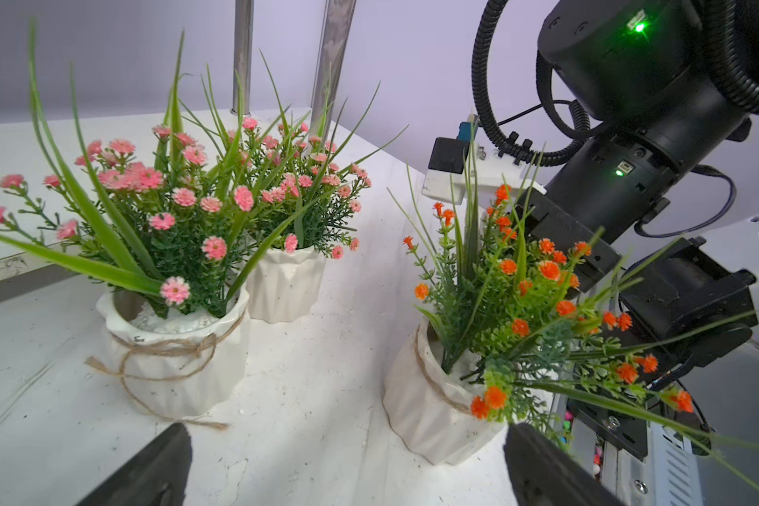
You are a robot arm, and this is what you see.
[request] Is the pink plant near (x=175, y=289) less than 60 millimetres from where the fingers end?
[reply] No.
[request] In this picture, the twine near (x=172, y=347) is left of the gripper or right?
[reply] I'm going with left.
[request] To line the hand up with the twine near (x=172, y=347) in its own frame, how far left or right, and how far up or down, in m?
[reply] It's 0.105 metres to the left and 0.035 metres down.
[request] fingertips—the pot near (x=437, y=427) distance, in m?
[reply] Looks like 0.160 metres.
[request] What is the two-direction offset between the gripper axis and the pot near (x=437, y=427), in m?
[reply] To line the gripper up with the pot near (x=437, y=427) in its own frame, it should move 0.061 metres to the right and 0.116 metres down.
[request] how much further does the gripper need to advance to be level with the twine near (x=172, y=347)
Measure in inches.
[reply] The twine near (x=172, y=347): 3.1 inches.
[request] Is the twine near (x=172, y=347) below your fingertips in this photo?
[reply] No.
